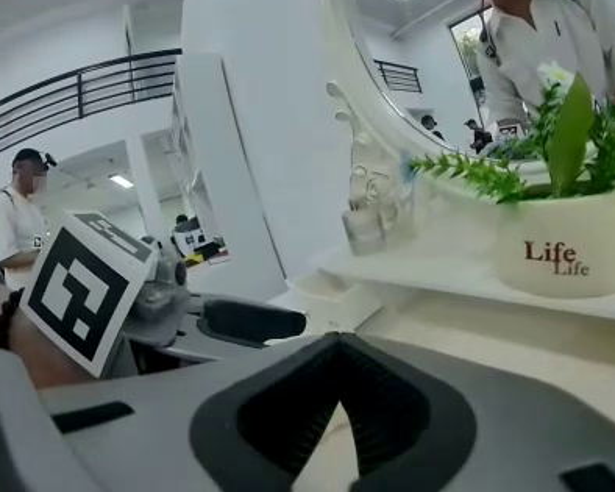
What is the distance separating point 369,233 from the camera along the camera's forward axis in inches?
14.77

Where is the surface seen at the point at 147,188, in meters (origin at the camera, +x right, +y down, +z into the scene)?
(-2.222, -0.744, 2.930)

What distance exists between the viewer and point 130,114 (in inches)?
106.76

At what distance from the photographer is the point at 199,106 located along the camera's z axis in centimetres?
113.4

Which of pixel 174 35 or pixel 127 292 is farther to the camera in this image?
pixel 174 35

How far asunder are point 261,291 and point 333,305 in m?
1.116

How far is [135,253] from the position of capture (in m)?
0.134

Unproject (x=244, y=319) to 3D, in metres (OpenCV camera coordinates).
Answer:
(-0.058, 0.067, 0.211)

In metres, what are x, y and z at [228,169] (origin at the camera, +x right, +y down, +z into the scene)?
(-0.441, -0.412, 1.240)

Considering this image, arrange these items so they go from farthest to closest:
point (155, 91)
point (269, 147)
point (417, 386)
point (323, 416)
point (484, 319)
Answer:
point (155, 91), point (269, 147), point (484, 319), point (323, 416), point (417, 386)

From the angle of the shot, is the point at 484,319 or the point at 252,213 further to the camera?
the point at 252,213

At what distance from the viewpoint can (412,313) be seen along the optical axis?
1.120 feet

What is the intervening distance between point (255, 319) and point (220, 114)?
133.8 cm

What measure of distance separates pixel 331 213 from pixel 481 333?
508mm

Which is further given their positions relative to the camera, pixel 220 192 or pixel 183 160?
pixel 183 160

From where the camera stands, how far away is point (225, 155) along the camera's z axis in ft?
4.017

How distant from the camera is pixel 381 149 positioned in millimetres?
366

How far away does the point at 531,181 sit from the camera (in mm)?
140

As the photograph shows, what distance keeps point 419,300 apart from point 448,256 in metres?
0.115

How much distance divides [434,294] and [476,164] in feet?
0.873

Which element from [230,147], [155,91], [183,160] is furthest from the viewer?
[155,91]

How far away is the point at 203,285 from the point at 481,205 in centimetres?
128.0

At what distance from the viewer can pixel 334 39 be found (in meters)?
0.344
